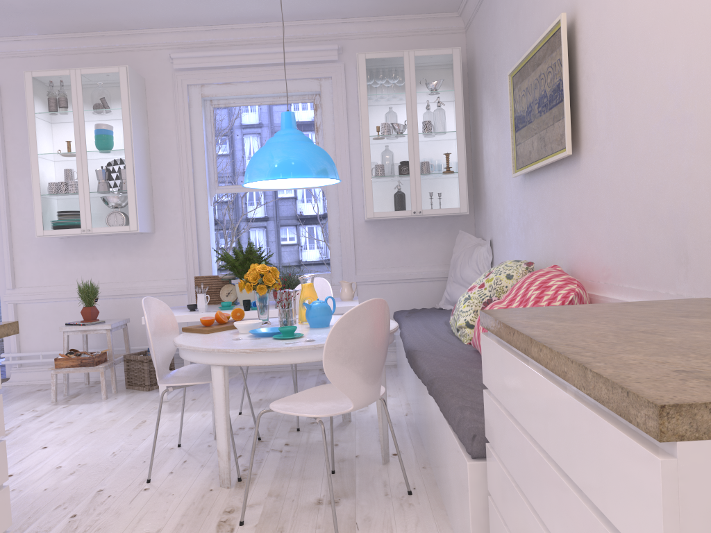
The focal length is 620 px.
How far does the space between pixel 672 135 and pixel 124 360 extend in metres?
4.22

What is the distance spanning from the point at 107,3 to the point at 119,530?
3820mm

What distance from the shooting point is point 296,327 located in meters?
2.86

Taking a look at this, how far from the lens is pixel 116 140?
4.85 meters

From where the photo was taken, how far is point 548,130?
302 cm

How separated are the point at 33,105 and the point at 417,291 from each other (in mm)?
3430

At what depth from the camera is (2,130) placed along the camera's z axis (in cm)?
522

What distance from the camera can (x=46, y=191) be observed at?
16.0 ft

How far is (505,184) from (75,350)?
11.2ft

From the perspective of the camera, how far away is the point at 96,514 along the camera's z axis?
2.52m

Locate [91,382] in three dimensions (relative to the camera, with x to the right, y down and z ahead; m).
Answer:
(-2.22, 0.98, 5.19)

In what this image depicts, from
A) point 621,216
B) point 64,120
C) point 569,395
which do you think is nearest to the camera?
point 569,395

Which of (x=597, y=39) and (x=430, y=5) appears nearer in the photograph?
(x=597, y=39)

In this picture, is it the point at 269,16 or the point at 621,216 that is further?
the point at 269,16

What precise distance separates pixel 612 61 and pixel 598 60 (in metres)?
0.14

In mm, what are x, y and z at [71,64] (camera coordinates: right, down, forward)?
(-2409, -1709, 5218)

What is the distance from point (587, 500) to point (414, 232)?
14.2ft

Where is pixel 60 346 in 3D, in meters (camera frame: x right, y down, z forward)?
(-2.54, 0.69, 5.31)

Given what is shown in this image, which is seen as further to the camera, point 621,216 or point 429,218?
point 429,218

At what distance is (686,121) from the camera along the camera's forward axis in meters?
1.90

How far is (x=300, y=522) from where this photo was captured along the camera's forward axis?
92.6 inches

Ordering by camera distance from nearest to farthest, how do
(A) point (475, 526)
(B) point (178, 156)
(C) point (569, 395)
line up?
(C) point (569, 395)
(A) point (475, 526)
(B) point (178, 156)

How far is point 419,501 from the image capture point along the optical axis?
2481mm
